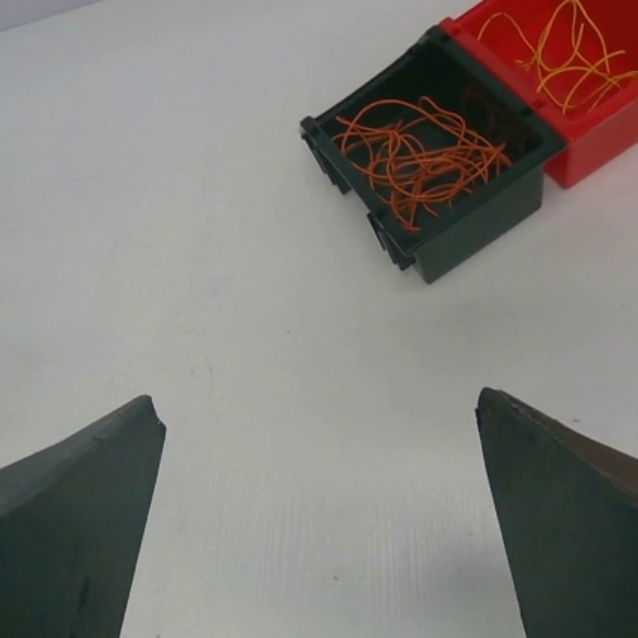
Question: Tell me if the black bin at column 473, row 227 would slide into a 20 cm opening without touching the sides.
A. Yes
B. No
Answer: A. Yes

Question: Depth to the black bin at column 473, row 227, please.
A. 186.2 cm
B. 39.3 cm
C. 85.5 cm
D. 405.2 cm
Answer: B. 39.3 cm

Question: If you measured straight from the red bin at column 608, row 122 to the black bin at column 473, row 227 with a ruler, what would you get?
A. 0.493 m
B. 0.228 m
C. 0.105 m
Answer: C. 0.105 m

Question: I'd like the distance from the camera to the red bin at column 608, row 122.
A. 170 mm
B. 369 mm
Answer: B. 369 mm

